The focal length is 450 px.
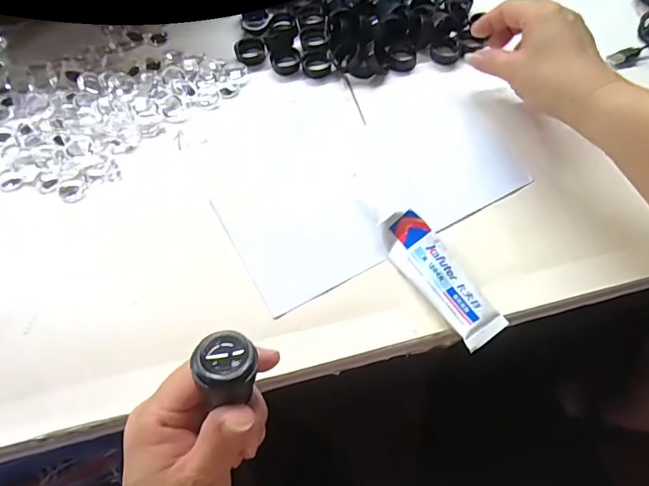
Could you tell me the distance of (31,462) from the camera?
0.526 m

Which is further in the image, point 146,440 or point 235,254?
point 235,254

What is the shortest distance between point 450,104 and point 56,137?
0.341 meters

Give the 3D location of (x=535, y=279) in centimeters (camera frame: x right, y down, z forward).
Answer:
(17.3, 3.0, 37.1)

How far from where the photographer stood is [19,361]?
294 mm

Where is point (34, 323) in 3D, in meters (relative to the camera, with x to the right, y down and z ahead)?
(-0.196, 0.054, 0.306)

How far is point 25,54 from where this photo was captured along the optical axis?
0.435 meters

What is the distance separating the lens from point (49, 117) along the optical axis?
1.258 ft

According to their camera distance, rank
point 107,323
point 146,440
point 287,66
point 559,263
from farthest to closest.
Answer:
1. point 287,66
2. point 559,263
3. point 107,323
4. point 146,440

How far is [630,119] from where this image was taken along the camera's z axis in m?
0.297

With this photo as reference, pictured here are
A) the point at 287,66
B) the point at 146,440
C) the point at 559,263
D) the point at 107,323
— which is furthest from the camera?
the point at 287,66

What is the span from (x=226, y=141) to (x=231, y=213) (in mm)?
75

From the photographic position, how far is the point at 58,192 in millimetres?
359

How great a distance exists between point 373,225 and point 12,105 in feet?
1.086

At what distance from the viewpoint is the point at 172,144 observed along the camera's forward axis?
0.385 m

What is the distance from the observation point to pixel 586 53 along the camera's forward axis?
320 millimetres

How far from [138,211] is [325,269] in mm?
154

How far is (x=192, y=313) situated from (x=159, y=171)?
0.423 ft

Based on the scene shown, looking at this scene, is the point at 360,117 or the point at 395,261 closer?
the point at 395,261

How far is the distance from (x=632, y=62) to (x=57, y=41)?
0.558 m

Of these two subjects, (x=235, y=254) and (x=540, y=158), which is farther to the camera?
(x=540, y=158)

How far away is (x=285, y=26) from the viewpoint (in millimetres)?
448

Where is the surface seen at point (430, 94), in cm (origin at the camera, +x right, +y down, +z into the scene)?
(9.9, -13.8, 42.1)
